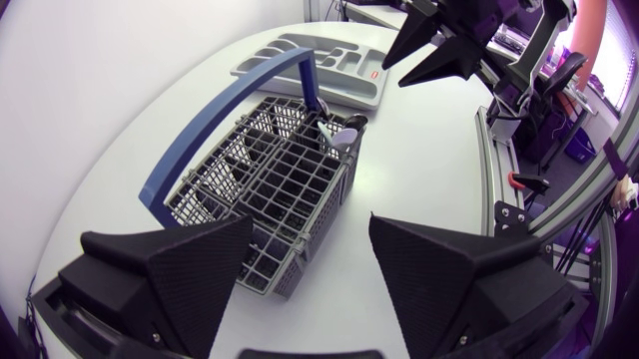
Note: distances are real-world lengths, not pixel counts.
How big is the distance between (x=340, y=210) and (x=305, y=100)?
167mm

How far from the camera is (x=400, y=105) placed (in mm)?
475

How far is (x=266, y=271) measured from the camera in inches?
6.56

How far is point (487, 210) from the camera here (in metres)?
0.282

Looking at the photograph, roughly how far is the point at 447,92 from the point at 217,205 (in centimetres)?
60.3

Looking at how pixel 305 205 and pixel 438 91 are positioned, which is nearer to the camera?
pixel 305 205

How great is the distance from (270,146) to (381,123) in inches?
10.90

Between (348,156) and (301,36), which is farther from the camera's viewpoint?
(301,36)

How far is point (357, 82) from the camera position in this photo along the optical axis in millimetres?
484

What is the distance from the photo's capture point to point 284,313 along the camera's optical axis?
23.7 centimetres

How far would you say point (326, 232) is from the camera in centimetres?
30.0

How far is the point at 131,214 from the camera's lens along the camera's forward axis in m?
0.329

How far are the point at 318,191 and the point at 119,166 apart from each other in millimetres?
517

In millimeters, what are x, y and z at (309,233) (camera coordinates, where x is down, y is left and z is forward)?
(60, 1, 184)

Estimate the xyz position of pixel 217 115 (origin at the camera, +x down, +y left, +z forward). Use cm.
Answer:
(-3.0, 5.8, 13.2)

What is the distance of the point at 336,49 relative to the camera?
0.570 metres

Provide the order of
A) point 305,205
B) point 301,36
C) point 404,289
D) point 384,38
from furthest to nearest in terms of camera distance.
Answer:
1. point 384,38
2. point 301,36
3. point 305,205
4. point 404,289

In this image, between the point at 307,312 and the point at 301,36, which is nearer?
the point at 307,312

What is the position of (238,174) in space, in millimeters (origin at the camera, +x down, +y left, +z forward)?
(13, 78, 237)

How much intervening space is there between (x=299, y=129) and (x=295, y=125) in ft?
0.038

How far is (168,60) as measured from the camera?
22.91 inches

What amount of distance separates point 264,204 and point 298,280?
12.0cm

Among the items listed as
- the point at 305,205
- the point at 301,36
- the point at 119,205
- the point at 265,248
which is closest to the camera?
the point at 265,248
